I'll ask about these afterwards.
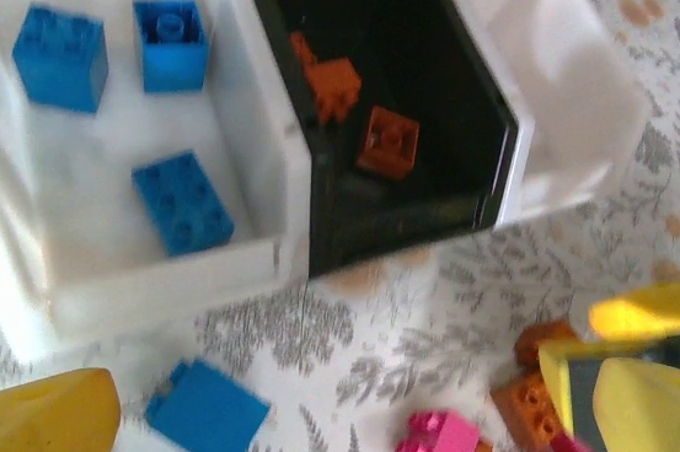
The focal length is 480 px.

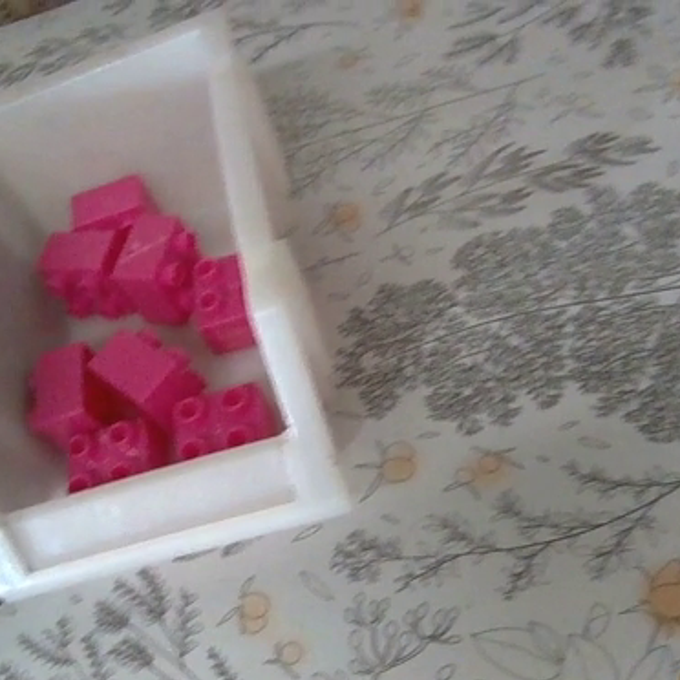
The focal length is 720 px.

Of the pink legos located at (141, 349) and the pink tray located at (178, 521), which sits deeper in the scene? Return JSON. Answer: {"result": "pink legos"}
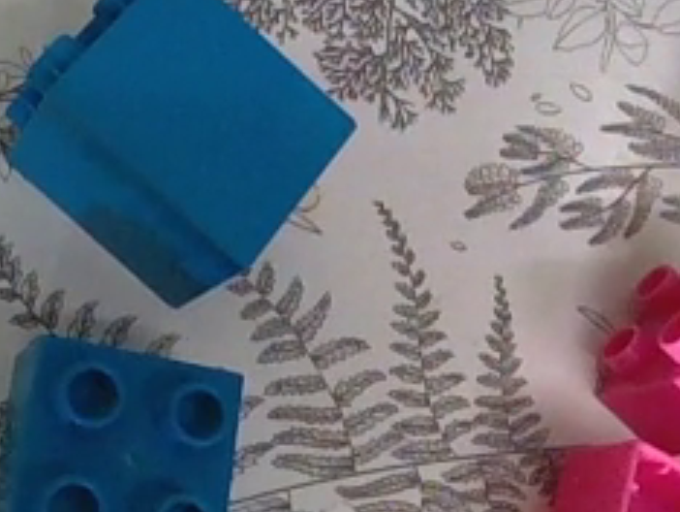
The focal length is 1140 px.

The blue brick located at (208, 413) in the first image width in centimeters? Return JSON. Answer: {"result_cm": 4.2}
